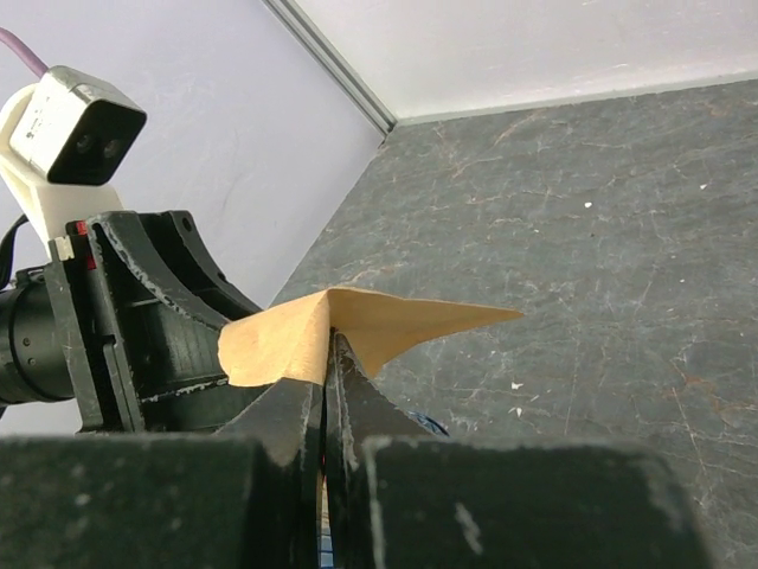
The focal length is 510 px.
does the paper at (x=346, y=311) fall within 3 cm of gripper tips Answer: yep
